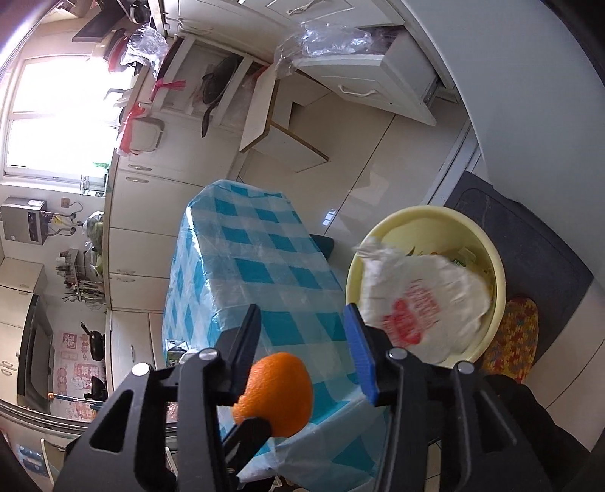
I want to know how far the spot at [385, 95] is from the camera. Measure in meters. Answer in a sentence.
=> From the lens, the spot at [385, 95] is about 0.377 m away.
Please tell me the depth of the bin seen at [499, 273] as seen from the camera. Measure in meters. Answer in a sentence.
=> The z-distance from the camera to the bin seen at [499, 273] is 0.172 m.
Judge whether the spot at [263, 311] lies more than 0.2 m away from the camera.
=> yes
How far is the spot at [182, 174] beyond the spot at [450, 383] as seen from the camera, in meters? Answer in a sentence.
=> Measured from the camera, the spot at [182, 174] sits behind the spot at [450, 383] by 1.041 m.
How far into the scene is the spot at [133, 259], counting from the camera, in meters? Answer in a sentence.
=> The distance from the camera to the spot at [133, 259] is 1.237 m.
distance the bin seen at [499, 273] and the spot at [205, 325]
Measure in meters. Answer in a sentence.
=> The 3D distance between the bin seen at [499, 273] and the spot at [205, 325] comes to 0.356 m.
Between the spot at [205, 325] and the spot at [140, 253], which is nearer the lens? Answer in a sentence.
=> Of the spot at [140, 253] and the spot at [205, 325], the camera is closer to the spot at [205, 325].
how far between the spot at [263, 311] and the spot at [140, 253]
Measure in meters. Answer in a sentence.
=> The direct distance between the spot at [263, 311] and the spot at [140, 253] works out to 1.377 m.
